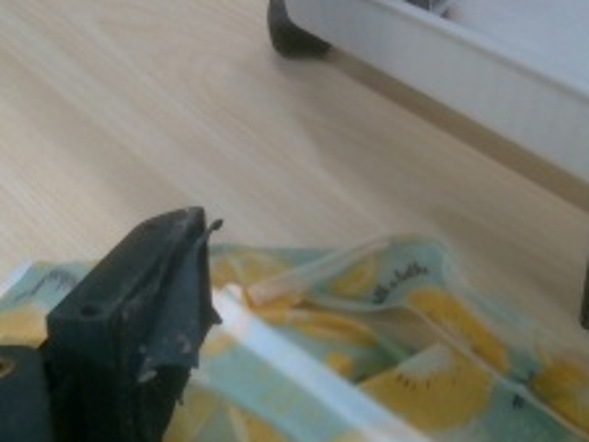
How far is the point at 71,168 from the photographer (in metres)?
0.274

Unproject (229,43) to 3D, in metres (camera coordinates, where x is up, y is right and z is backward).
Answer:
(0.100, -0.036, -0.321)

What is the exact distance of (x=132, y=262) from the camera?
7.9 cm

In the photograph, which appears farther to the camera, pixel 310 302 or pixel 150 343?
pixel 310 302

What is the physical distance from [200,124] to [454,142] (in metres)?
0.122

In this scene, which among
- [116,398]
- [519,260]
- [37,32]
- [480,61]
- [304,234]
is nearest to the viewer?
[116,398]

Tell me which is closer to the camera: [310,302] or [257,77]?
[310,302]

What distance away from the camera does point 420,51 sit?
210 mm

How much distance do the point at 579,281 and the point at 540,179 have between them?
5.2cm

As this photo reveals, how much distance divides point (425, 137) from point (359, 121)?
0.107ft

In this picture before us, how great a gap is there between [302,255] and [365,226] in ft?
0.101

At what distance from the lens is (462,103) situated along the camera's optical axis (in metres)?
0.211

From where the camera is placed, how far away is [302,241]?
23.0cm

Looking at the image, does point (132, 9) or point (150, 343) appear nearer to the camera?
point (150, 343)

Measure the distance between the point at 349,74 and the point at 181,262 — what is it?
0.737 ft

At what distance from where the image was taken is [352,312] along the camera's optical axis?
0.190 metres

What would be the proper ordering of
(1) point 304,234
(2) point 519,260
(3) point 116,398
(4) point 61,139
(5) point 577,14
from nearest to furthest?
(3) point 116,398 < (2) point 519,260 < (1) point 304,234 < (5) point 577,14 < (4) point 61,139

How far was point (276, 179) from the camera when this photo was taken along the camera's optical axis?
25.3cm

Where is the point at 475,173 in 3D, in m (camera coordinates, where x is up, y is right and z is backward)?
(0.020, 0.078, -0.240)

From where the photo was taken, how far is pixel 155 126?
0.285 m

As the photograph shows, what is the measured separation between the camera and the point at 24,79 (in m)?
0.322

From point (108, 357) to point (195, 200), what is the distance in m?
0.188

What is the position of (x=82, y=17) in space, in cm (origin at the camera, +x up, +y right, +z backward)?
(12.5, -12.9, -35.6)
